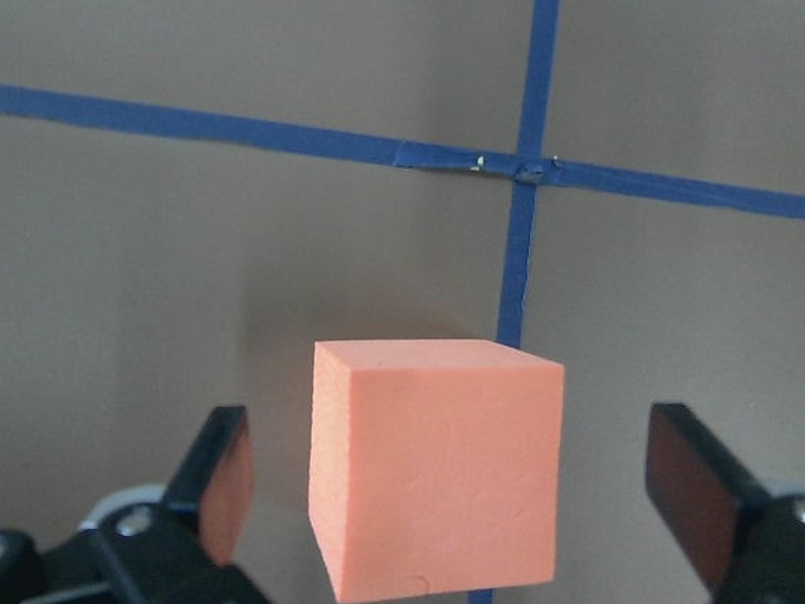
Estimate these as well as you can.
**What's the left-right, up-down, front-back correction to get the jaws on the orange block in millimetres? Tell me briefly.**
Move the gripper 2mm to the left, 7mm down and 12mm forward.

